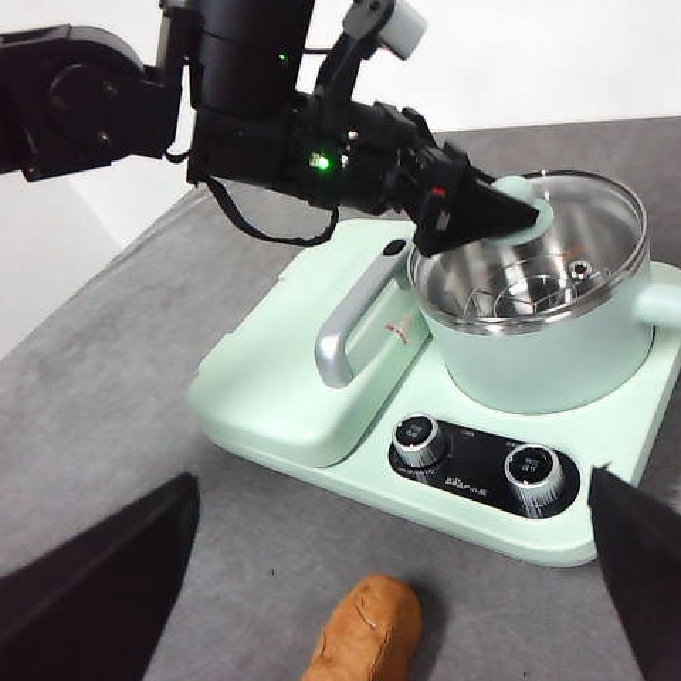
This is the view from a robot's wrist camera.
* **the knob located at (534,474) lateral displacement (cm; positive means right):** 8.4
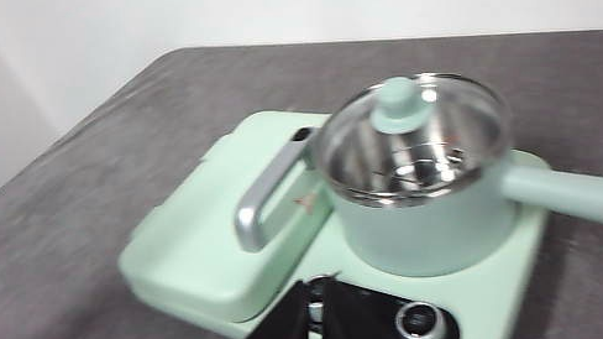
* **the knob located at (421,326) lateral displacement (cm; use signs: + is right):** 7.7
